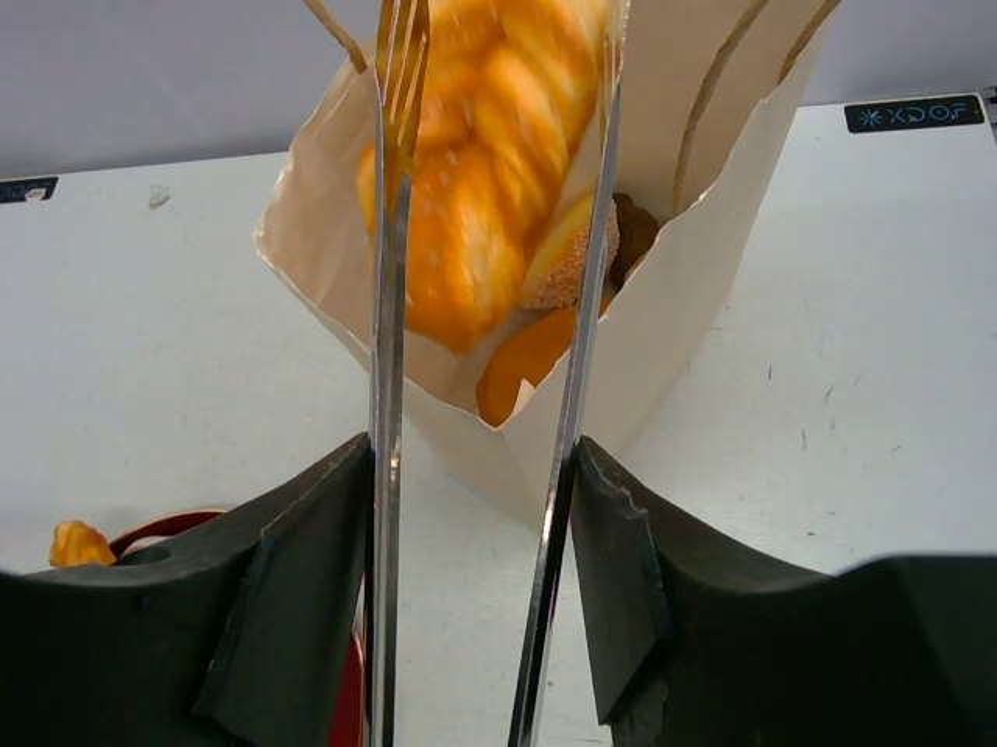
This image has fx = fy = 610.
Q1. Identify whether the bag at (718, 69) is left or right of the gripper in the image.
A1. Right

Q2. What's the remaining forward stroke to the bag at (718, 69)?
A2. Around 26.2 centimeters

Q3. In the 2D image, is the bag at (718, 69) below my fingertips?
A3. No

